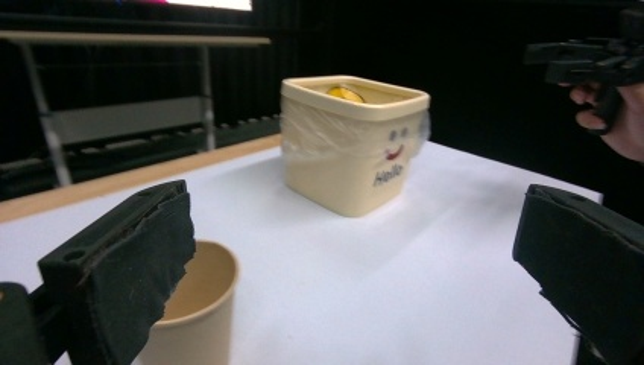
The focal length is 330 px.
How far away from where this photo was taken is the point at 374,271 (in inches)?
13.45

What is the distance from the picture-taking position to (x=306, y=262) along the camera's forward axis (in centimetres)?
34.5

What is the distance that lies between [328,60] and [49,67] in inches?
55.26

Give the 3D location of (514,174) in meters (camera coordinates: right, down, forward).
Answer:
(0.362, -0.016, 0.618)

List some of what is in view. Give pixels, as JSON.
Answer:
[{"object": "paper cup", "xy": [193, 312]}]

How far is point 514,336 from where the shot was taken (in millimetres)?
282

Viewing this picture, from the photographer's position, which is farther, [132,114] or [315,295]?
[132,114]

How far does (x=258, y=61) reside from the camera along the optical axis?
2831 millimetres

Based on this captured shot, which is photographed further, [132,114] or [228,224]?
[132,114]

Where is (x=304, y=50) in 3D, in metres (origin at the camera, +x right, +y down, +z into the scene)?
(-0.148, -1.109, 2.769)

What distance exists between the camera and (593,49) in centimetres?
40.0

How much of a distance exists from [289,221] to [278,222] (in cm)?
1.3

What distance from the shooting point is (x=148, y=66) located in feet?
6.537

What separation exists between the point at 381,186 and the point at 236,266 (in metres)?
0.269

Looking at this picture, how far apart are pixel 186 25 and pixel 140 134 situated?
134.2 cm

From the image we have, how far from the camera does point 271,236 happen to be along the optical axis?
1.243ft

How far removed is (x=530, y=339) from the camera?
11.07 inches
